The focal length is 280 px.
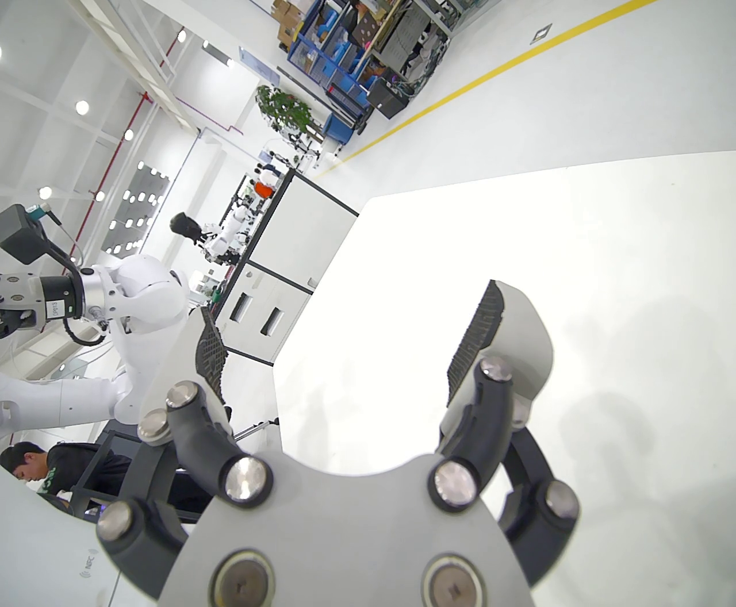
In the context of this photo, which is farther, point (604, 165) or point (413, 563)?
point (604, 165)

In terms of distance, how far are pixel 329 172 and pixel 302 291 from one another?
12.626 ft

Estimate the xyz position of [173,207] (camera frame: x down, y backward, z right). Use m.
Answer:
(-1.672, -5.187, -3.467)

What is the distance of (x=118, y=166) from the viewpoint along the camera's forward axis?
4.874 metres

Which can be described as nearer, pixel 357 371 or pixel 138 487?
pixel 138 487

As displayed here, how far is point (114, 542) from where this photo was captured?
55 mm

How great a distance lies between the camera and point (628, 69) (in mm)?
947

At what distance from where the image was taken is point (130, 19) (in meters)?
3.351

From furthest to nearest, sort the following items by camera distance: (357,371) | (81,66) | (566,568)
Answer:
1. (81,66)
2. (357,371)
3. (566,568)

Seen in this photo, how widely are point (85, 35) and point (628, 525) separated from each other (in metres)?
6.040

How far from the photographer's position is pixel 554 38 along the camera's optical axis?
1415mm

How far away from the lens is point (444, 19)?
9.649 ft

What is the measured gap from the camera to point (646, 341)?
0.569ft

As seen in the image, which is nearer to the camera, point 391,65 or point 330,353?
point 330,353

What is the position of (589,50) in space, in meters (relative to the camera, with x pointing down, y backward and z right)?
(-1.173, -1.162, 1.127)

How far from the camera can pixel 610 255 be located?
8.50 inches

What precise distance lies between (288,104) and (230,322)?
423.8 centimetres

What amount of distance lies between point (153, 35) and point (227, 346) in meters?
5.678

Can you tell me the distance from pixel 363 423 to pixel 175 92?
6.733 meters

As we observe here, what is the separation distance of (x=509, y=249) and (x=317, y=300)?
566 millimetres

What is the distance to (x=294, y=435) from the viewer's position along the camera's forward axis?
0.529m

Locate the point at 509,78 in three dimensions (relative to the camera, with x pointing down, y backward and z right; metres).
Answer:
(-1.365, -1.625, 0.975)

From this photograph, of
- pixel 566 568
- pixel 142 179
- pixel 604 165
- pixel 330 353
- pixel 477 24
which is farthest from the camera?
pixel 142 179
